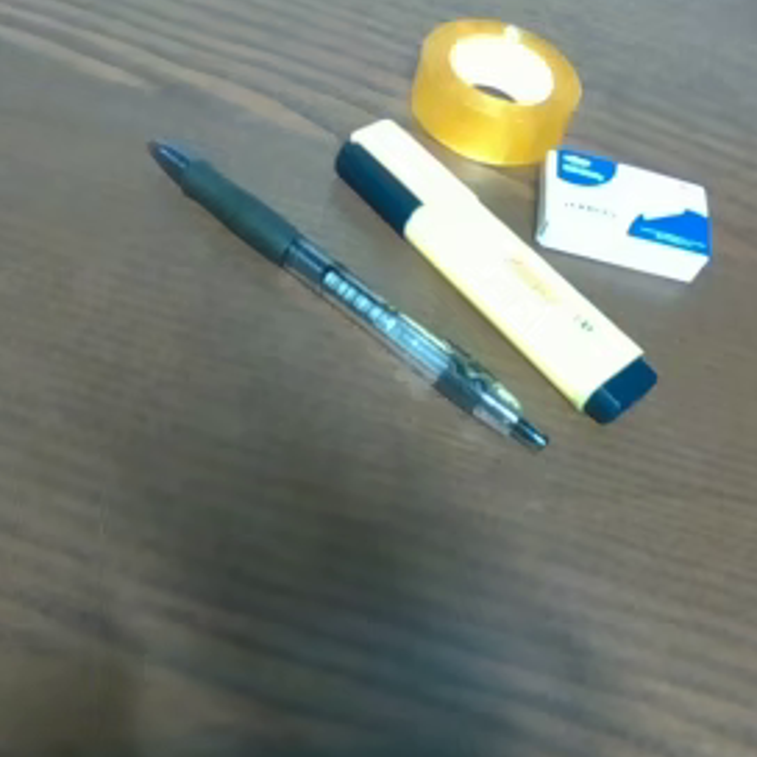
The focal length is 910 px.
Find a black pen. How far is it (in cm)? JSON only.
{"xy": [260, 226], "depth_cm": 25.5}
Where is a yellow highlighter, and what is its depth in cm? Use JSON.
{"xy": [519, 290], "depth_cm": 25.5}
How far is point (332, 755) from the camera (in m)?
0.190
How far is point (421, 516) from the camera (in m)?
0.225
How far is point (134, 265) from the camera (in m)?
0.248
